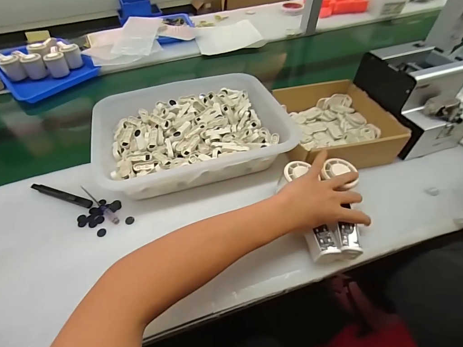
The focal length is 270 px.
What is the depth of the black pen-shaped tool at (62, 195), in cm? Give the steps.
Opposite edges: (31, 185), (92, 205)
Physical size across the view ≈ 11.8 cm
Apparent size = √((92 − 31)² + (205 − 185)²) = 64 px
Depth = focal length × physical size / apparent size = 270 × 11.8 / 64 = 49.8 cm
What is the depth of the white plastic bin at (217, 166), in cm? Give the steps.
Opposite edges: (90, 165), (294, 121)
Physical size across the view ≈ 42.2 cm
Apparent size = √((294 − 90)² + (165 − 121)²) = 209 px
Depth = focal length × physical size / apparent size = 270 × 42.2 / 209 = 54.5 cm
